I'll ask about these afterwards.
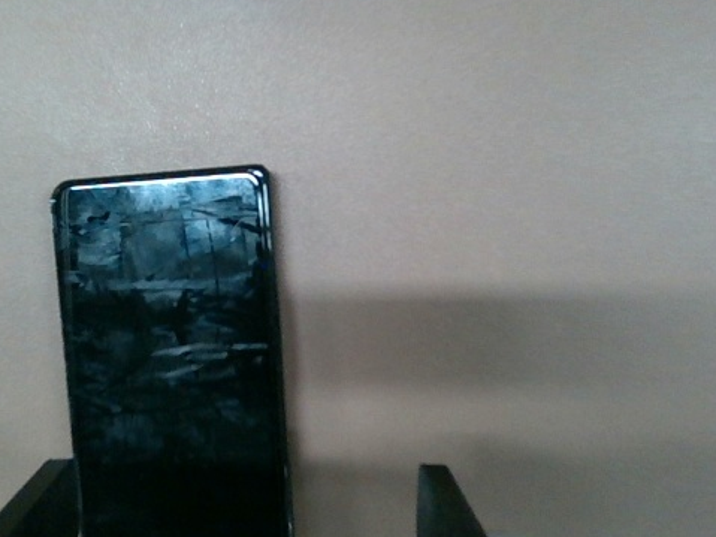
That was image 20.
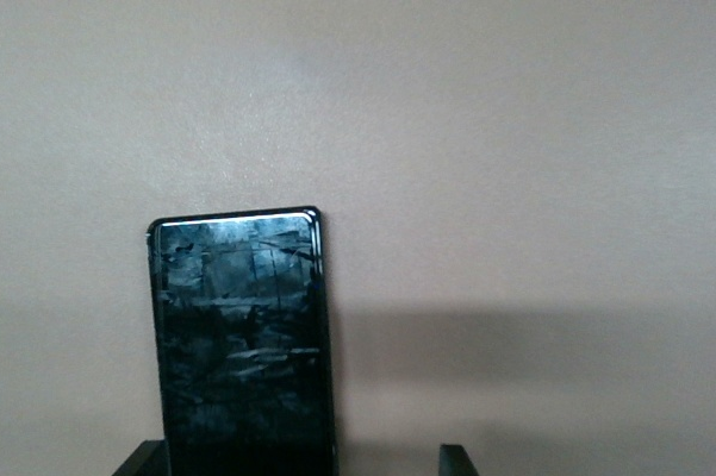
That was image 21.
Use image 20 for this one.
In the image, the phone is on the left.
